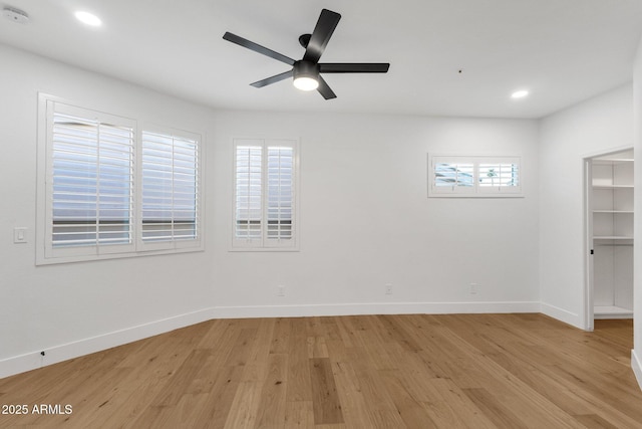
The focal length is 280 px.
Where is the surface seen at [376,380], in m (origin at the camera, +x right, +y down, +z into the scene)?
(0.47, 1.40, 2.38)

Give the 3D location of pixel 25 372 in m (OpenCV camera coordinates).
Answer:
(-2.62, 1.40, 2.49)

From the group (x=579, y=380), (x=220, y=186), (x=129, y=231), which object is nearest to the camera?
(x=579, y=380)

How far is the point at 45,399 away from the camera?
83.7 inches

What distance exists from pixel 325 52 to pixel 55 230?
3050 mm

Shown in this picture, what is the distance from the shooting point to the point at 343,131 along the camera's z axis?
4.04 meters

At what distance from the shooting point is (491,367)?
2.60m

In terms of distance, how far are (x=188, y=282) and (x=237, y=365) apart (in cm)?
149

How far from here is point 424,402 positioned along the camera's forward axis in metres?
2.09

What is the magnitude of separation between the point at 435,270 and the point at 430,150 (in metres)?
1.77

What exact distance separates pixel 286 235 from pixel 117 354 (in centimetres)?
222

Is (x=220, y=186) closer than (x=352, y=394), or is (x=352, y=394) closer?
(x=352, y=394)

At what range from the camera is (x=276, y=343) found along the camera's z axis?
308 cm

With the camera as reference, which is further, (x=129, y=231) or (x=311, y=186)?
(x=311, y=186)

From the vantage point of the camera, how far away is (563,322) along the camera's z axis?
376 cm

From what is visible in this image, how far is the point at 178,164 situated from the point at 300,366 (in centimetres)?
279

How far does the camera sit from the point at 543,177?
4117 millimetres

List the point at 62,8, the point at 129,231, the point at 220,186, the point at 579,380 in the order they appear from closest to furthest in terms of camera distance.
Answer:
the point at 62,8 < the point at 579,380 < the point at 129,231 < the point at 220,186

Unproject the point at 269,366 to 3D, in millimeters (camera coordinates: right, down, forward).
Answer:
(-479, 1404, 2598)

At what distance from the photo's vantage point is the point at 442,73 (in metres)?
2.86

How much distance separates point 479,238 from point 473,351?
70.3 inches

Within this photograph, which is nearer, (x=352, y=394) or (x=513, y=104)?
(x=352, y=394)

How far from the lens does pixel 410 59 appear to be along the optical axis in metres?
2.61
